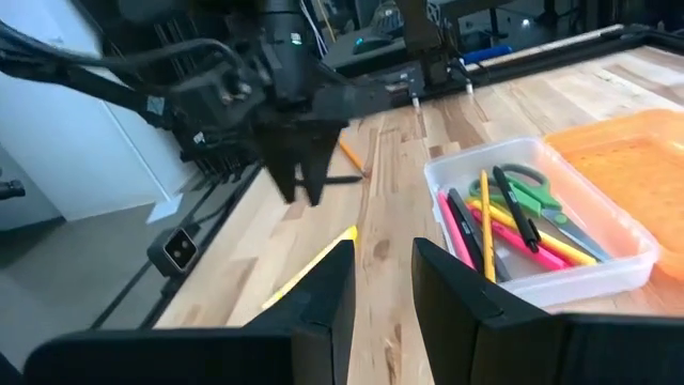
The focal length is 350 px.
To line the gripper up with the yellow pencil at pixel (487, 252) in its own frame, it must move 96 millimetres down.
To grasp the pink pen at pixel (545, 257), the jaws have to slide right.
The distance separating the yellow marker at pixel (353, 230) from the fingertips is 294 millimetres.
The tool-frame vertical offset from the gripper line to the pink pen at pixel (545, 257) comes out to 90 millimetres down.
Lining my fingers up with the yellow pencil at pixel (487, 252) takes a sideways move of 107 millimetres right.
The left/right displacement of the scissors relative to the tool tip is 174 millimetres right.
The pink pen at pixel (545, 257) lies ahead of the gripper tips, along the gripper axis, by 146 millimetres.
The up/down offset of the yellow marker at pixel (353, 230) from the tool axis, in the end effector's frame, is 126 millimetres down.
